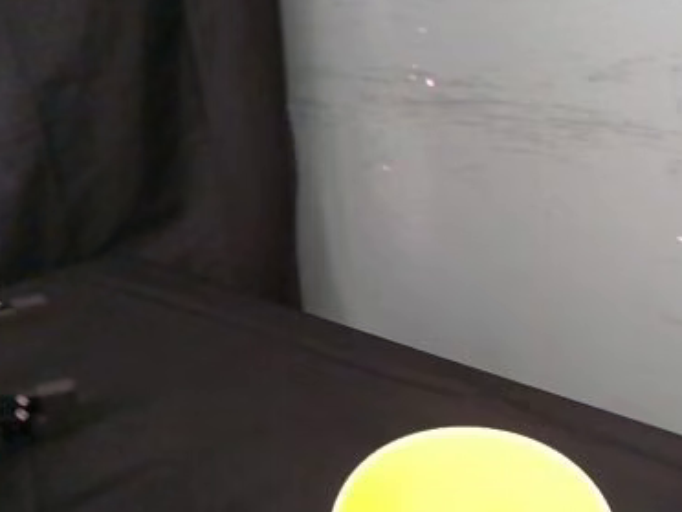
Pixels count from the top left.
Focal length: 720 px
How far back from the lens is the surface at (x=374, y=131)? 0.953m
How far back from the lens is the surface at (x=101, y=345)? 0.695m
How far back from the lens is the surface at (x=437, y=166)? 0.893m
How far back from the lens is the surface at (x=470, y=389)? 0.548m
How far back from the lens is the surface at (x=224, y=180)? 0.937m
